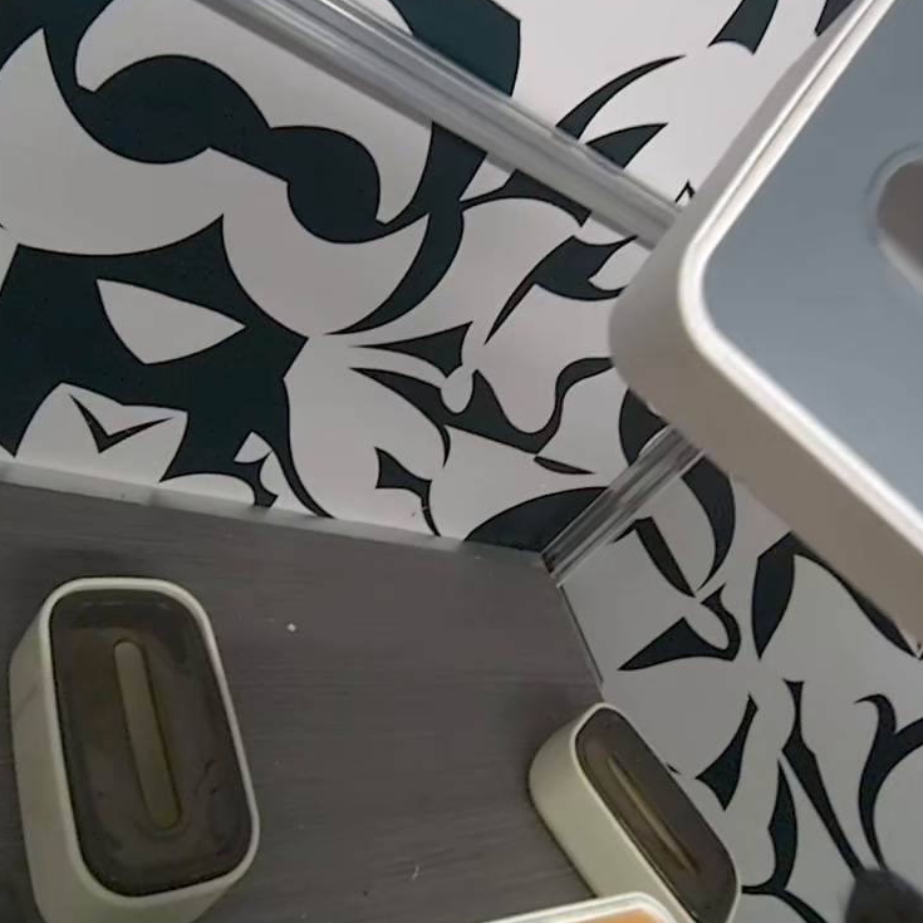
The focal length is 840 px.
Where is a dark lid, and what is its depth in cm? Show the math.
Pixel: (147, 742)
Opposite edges: (114, 587), (178, 888)
Size in the image = √((178 − 114)² + (888 − 587)²) = 308 px
Real size ≈ 18.5 cm
Depth = focal length × real size ÷ size in the image = 840 × 18.5 ÷ 308 = 50.5 cm
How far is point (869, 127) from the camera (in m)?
0.210
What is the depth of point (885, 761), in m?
0.793
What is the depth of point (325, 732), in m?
0.693
